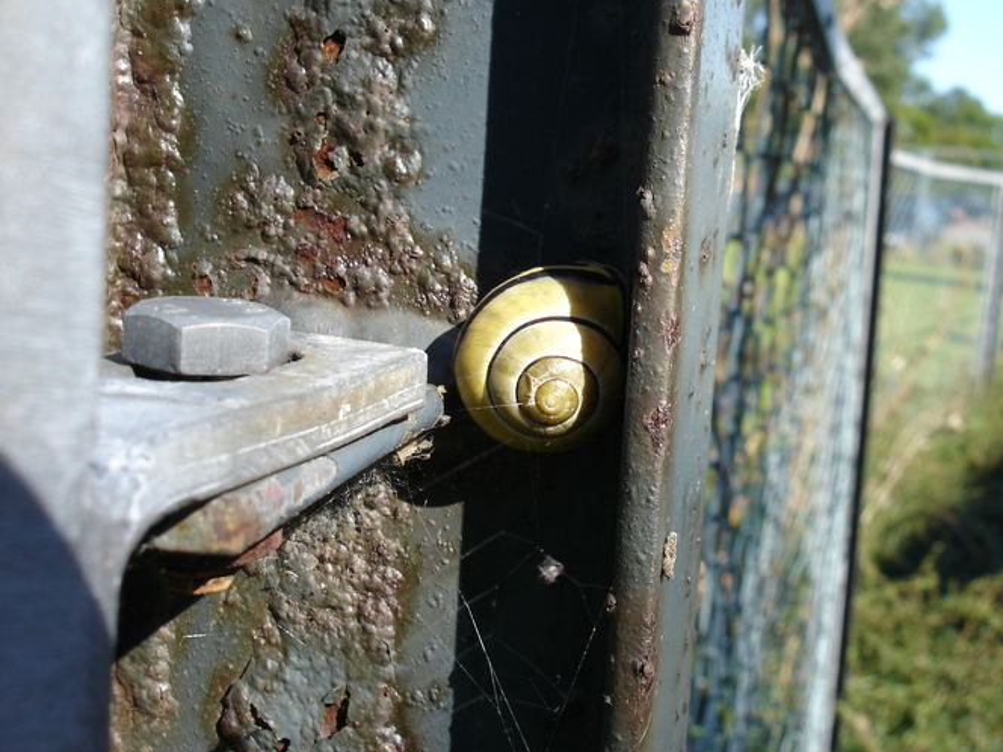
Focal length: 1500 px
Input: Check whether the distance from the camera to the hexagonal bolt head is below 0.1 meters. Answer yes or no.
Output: No
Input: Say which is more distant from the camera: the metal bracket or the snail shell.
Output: The snail shell
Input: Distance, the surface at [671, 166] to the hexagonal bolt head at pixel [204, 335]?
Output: About 0.056 meters
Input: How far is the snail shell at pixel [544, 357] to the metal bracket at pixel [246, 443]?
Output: About 0.048 meters
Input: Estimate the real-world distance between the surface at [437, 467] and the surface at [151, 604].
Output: About 0.039 meters
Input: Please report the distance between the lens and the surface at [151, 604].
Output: About 0.188 meters
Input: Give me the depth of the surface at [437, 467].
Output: About 0.193 meters
